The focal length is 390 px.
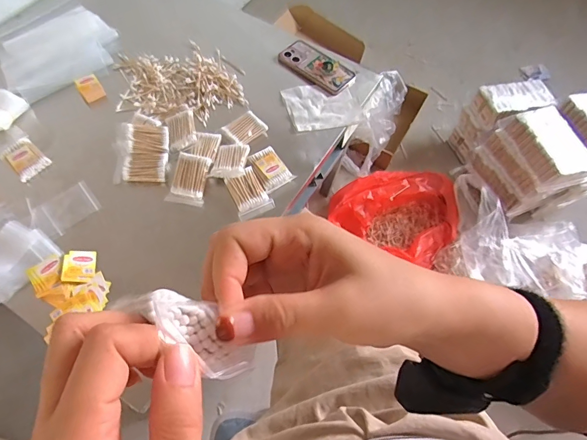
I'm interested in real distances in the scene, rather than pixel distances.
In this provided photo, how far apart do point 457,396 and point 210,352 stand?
0.18m

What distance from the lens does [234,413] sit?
1.787 ft

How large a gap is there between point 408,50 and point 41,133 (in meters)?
1.34

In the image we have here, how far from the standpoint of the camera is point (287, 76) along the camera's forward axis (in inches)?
32.18

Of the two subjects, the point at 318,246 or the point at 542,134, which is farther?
the point at 542,134

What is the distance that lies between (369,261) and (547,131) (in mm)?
1112

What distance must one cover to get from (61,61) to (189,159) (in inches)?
14.52

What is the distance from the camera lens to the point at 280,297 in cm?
18.6

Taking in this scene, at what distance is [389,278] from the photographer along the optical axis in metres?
0.20

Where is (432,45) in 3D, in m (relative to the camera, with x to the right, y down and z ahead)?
(0.504, -0.640, 1.478)

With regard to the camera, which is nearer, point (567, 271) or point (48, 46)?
point (48, 46)

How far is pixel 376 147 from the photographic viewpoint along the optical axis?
1176mm

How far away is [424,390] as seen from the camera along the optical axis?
0.28 m

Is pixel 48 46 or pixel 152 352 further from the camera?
pixel 48 46

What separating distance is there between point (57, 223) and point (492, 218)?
0.92m

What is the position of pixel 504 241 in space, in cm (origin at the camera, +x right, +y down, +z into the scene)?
(50.7, 5.3, 99.3)

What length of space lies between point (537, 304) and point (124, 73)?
2.635 ft

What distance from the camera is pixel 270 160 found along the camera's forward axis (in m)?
0.70

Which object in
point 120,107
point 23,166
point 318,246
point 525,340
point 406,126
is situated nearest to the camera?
point 318,246

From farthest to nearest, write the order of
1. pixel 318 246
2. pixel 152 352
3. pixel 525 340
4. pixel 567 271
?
pixel 567 271, pixel 525 340, pixel 318 246, pixel 152 352

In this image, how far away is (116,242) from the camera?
61.1 centimetres

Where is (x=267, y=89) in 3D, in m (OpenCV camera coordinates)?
(-0.055, -0.269, 0.804)

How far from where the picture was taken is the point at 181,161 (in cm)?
66.0
